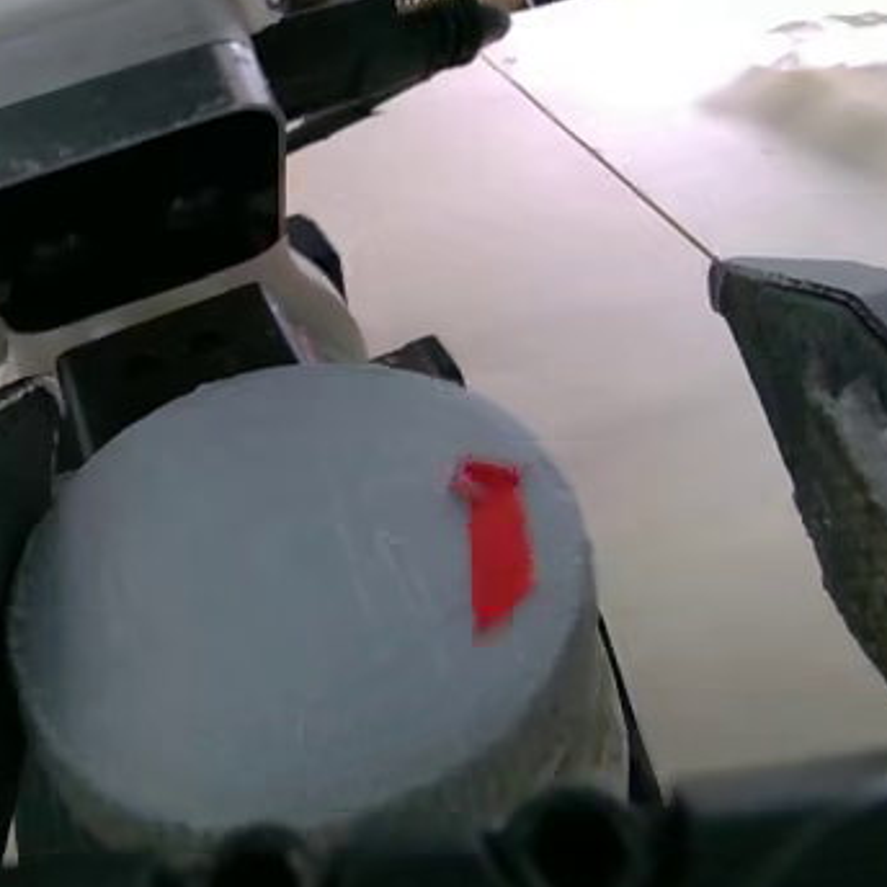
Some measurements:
the round grey screw lid breadth (inches) = 1.8
camera-to-round grey screw lid distance (inches) = 3.3
